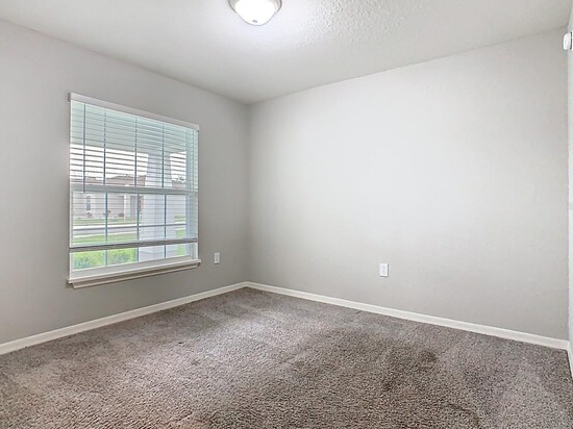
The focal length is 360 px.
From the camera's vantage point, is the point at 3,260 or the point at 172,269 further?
the point at 172,269

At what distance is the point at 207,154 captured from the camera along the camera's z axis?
392 centimetres

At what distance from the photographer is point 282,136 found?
13.6 feet

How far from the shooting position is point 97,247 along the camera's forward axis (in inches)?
116

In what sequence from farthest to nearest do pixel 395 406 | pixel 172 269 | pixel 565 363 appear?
pixel 172 269
pixel 565 363
pixel 395 406

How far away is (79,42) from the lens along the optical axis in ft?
8.88

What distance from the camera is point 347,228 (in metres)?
3.68

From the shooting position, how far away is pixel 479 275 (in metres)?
2.95

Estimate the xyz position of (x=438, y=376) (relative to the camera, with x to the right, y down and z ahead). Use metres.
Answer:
(0.89, 0.95, 2.15)

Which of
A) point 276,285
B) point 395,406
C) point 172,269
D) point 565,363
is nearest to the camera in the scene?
point 395,406

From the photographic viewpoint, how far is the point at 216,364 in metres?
2.27

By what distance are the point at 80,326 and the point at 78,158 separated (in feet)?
4.41

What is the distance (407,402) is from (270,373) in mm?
777

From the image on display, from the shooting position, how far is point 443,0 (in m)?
2.24

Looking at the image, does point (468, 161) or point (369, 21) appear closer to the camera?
point (369, 21)

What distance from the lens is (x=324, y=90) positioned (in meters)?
3.79

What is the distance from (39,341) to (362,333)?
2.42 metres

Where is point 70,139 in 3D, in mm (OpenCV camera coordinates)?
(-1704, -596, 2742)

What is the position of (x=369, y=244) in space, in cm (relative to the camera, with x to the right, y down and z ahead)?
(81, 29, 354)

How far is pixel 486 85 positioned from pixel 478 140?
0.43 meters

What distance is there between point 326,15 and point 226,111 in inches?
79.8

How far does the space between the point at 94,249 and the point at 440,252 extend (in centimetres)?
293

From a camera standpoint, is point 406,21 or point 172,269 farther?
point 172,269
